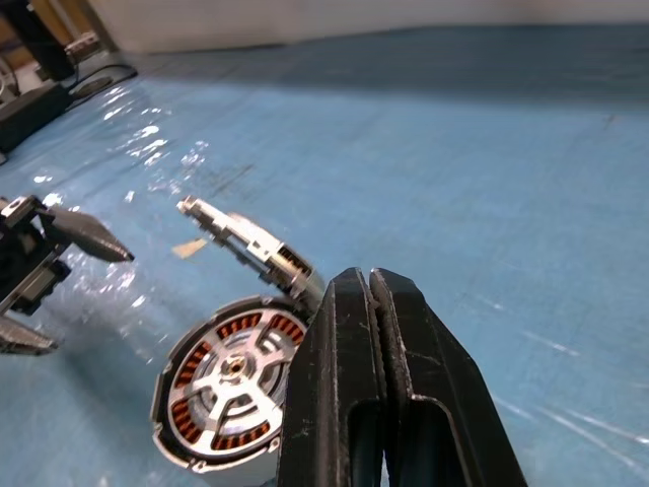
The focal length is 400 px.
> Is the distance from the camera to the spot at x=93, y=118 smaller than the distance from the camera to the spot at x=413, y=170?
no
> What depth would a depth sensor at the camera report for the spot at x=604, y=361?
From where the picture was taken, the spot at x=604, y=361 is about 7.2 inches away.
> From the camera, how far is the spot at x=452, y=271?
The depth of the spot at x=452, y=271 is 9.7 inches.
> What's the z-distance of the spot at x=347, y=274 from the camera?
The distance between the lens and the spot at x=347, y=274 is 3.5 inches.
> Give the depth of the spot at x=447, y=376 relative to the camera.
The estimated depth of the spot at x=447, y=376 from the camera is 2.5 inches.
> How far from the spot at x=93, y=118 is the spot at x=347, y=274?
In the real scene, the spot at x=347, y=274 and the spot at x=93, y=118 are separated by 32.7 inches, point to point.
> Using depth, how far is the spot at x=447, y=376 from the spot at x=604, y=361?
Between the spot at x=447, y=376 and the spot at x=604, y=361, the distance is 6.6 inches.
